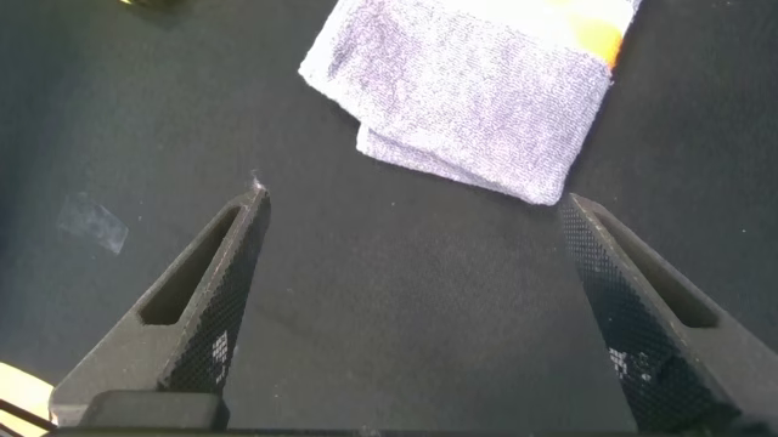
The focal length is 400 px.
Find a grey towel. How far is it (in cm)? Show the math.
Location: (468, 84)
Opposite edges: (323, 27), (599, 105)
Size in the image = √((599 - 323)² + (105 - 27)²) = 287 px
Actual size ≈ 16.8 cm
Distance from the camera = focal length × actual size / size in the image = 400 × 16.8 / 287 = 23.4 cm
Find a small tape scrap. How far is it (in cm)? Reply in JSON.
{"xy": [90, 223], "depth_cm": 31.5}
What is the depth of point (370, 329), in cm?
29.5
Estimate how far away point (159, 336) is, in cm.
7.4
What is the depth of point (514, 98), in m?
0.23
